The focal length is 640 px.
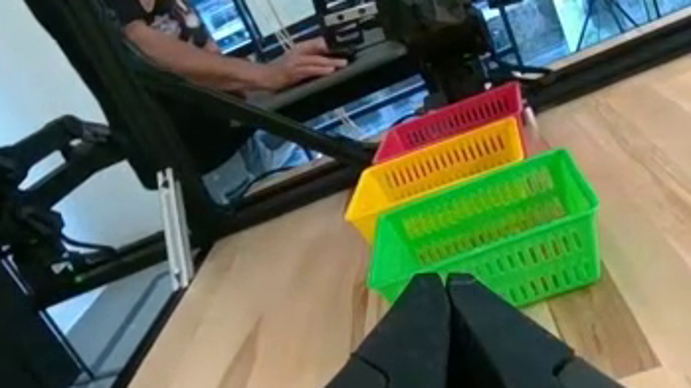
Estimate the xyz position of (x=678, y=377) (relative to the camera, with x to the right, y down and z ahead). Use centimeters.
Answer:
(16.5, 9.1, 30.5)

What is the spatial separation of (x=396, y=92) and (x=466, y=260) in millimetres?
821

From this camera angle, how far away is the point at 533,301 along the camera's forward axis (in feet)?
1.351

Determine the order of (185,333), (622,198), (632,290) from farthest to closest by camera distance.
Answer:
(185,333), (622,198), (632,290)

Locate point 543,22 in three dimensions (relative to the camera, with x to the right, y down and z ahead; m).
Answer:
(1.120, -0.967, 3.530)

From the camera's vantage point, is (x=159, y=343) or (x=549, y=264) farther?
(x=159, y=343)

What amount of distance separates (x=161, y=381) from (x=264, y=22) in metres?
2.960

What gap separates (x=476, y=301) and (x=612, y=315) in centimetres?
31.3

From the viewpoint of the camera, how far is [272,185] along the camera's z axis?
0.857 m

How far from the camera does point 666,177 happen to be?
475 mm

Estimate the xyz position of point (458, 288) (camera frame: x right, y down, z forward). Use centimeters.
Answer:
(1.8, 1.4, 9.8)

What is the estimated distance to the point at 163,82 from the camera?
75.5cm

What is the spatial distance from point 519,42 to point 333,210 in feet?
10.365

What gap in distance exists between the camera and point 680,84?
2.030ft

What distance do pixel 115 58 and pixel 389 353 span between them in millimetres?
738

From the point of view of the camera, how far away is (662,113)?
577mm

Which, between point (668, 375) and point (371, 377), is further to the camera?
point (668, 375)

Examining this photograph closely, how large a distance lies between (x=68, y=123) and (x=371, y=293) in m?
0.670

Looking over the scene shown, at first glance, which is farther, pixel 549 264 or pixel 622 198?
pixel 622 198

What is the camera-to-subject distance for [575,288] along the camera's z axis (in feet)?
1.320

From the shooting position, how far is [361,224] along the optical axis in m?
0.521

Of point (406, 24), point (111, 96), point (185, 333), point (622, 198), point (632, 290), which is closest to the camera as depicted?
point (632, 290)

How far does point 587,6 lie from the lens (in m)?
3.462
